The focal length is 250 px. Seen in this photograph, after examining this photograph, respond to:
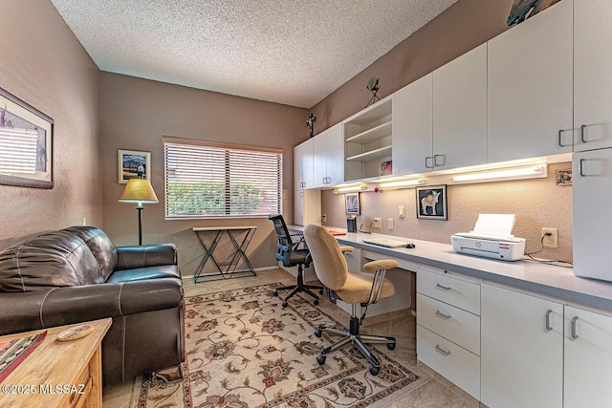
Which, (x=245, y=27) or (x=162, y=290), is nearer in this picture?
(x=162, y=290)

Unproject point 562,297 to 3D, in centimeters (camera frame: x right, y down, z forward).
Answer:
(106, 39, 105)

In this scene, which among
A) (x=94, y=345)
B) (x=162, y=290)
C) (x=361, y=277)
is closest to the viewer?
(x=94, y=345)

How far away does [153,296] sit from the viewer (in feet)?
4.71

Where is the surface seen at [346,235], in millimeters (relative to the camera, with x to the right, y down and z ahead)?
(473, 367, 2943)

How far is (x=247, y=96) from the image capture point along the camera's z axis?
13.2 feet

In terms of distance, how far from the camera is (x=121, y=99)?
11.1 ft

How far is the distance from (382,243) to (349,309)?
786mm

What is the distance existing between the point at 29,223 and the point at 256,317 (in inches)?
74.7

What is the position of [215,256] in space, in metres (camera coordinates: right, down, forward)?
(-1.39, 0.81, 3.89)

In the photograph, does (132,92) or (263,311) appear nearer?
(263,311)

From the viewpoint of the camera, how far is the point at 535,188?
63.3 inches

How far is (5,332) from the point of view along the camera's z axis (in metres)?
1.15

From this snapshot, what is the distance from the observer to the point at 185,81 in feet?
11.6

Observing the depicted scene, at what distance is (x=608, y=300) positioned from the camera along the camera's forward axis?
0.93 metres

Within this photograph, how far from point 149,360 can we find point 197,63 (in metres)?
3.10

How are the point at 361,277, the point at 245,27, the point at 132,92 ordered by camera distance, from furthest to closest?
the point at 132,92 > the point at 245,27 > the point at 361,277

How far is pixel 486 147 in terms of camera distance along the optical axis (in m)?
1.58

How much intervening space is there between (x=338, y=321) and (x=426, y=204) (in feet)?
4.49

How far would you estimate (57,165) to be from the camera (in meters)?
2.17

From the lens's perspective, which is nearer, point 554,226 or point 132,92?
point 554,226

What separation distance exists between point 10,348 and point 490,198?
2.72m

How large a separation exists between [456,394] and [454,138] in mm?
1599
